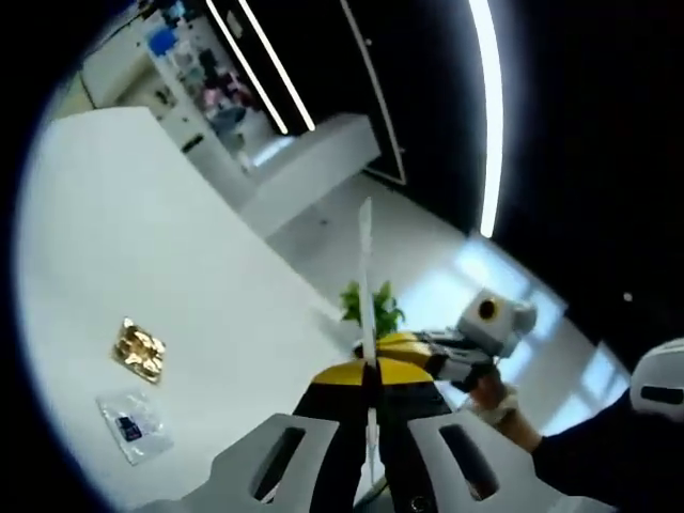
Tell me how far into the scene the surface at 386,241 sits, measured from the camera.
9.7ft
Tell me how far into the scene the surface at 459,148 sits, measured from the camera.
7.4ft
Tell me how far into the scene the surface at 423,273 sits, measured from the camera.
8.7ft
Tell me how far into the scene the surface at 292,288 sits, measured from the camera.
3.4ft
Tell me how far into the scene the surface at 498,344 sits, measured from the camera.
0.7ft
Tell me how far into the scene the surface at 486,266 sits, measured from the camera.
8.2ft
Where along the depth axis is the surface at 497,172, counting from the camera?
5.3ft
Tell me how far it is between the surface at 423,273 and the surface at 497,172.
4.7ft
